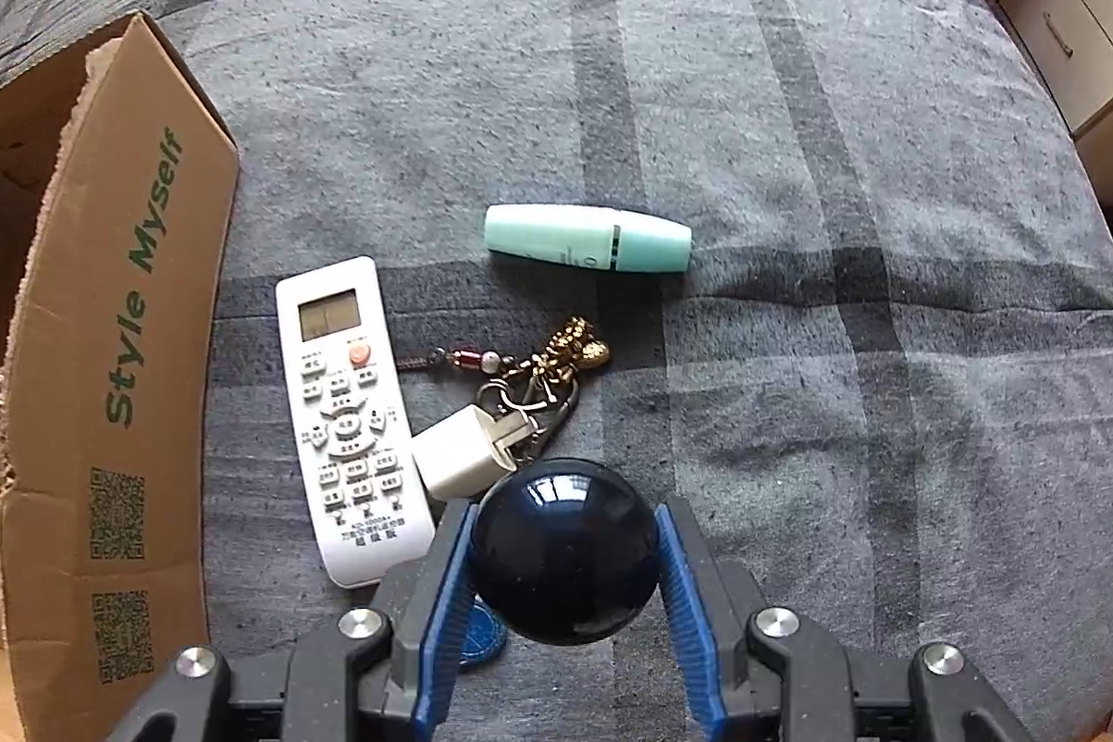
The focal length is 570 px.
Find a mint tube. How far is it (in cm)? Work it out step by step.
Position in the image: (586, 240)
Endpoints: (483, 229), (692, 246)
Span in the image = sqrt((692 - 483)**2 + (246 - 229)**2) = 210 px
Actual span ~ 8.9 cm
Distance = focal length * actual span / span in the image = 570 * 8.9 / 210 = 24.2 cm
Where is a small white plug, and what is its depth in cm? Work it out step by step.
Position in the image: (464, 458)
Endpoints: (421, 479), (527, 419)
Span in the image = sqrt((527 - 421)**2 + (479 - 419)**2) = 122 px
Actual span ~ 4.5 cm
Distance = focal length * actual span / span in the image = 570 * 4.5 / 122 = 21.0 cm
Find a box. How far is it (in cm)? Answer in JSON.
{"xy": [117, 374], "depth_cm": 16.0}
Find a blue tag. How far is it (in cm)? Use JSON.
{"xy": [485, 636], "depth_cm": 19.9}
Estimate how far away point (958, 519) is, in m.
0.214
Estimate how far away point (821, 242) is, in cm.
25.1
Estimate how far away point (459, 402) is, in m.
0.231
